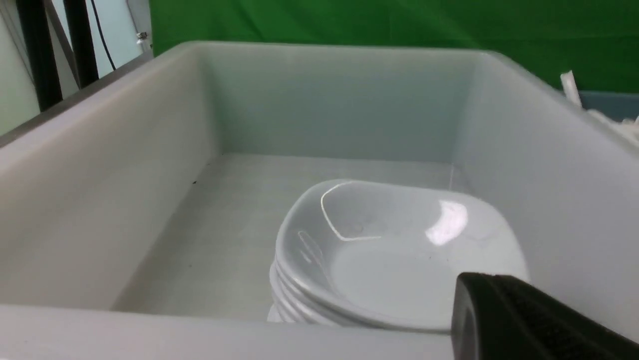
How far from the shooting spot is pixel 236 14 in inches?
25.59

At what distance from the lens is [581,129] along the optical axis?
35.9 centimetres

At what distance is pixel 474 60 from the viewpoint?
578mm

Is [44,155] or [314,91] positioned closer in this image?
[44,155]

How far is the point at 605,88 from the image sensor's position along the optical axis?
649 millimetres

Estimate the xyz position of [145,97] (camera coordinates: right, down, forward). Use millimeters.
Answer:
(-173, -87, 446)

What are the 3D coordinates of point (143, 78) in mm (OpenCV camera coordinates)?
(-174, -104, 443)

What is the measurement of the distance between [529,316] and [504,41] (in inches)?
24.46

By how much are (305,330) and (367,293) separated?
0.313 ft

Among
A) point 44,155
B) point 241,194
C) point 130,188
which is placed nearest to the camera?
point 44,155

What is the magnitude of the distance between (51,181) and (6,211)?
0.04 m

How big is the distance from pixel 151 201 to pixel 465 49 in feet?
1.53

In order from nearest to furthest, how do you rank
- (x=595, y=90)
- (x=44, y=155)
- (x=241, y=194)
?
1. (x=44, y=155)
2. (x=241, y=194)
3. (x=595, y=90)

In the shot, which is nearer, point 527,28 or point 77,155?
point 77,155

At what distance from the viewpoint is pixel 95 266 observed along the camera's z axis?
36.5cm

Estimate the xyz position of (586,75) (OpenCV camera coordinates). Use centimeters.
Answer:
(37.7, -15.7, 64.4)

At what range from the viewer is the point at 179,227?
0.49 m

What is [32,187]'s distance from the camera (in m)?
0.29

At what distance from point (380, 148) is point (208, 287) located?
0.33 metres

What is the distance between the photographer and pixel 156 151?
470 mm

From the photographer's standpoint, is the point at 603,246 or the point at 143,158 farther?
the point at 143,158

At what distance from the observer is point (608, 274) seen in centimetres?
29.8

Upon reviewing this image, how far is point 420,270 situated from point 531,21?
509 mm
